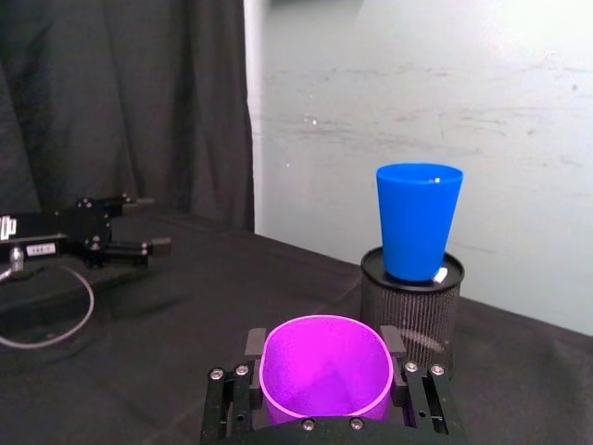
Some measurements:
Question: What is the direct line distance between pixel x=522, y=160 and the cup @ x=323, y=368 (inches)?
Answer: 24.6in

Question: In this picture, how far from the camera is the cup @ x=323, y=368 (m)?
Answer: 0.170m

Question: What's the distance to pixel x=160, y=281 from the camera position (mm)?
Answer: 497mm

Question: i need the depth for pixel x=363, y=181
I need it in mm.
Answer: 840mm

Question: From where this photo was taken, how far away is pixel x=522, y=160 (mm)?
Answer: 631mm

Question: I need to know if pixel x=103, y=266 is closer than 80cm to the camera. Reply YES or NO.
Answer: YES

